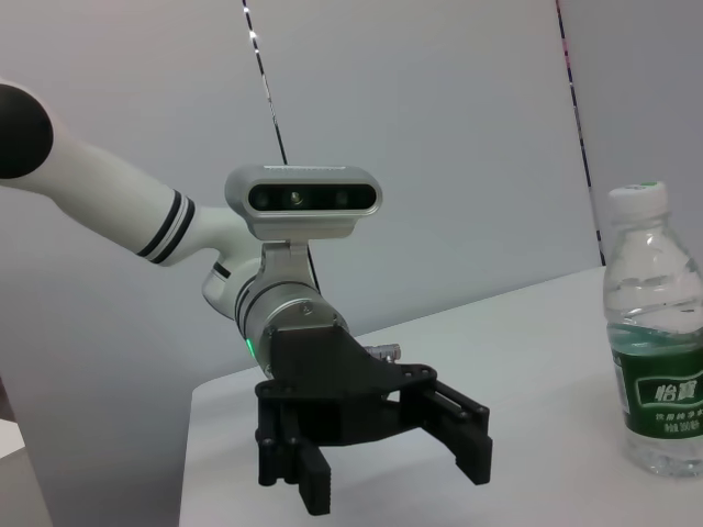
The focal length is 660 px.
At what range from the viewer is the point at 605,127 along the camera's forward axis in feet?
2.959

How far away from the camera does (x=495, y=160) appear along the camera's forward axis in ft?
3.087

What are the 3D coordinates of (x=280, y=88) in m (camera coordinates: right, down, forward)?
(-0.103, -0.232, 0.876)

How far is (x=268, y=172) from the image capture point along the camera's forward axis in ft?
1.337

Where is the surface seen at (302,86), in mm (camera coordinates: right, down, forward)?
(-74, -236, 881)

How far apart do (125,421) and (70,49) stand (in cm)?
48.2

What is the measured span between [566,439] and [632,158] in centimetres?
49.6

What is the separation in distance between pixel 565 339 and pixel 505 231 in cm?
27.7

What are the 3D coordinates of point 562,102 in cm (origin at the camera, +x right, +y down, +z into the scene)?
(28.8, -22.9, 94.5)

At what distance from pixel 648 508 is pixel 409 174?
605 mm

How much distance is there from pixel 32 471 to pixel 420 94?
721mm

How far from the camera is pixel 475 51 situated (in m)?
0.914

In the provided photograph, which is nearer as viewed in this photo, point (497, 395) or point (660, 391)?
point (660, 391)

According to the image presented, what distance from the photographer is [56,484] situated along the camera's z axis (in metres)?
0.896

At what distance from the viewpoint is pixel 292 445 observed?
0.983ft

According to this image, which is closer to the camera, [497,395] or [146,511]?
[497,395]

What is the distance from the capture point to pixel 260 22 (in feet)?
2.822

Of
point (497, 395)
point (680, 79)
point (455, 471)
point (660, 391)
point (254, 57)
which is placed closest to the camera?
point (660, 391)

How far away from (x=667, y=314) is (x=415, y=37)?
61.5 cm

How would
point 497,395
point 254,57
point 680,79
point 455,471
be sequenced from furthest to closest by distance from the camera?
point 254,57 → point 680,79 → point 497,395 → point 455,471

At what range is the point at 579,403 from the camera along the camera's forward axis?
555mm

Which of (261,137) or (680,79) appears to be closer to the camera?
(680,79)

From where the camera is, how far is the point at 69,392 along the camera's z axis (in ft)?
2.893
